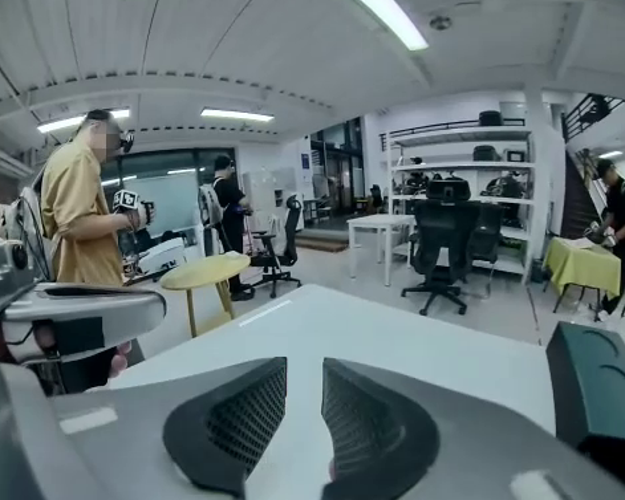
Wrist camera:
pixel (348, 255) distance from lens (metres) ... 3.60
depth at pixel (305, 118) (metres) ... 4.12
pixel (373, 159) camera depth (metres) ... 5.82
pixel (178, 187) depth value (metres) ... 3.99
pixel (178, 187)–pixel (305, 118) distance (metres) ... 3.27
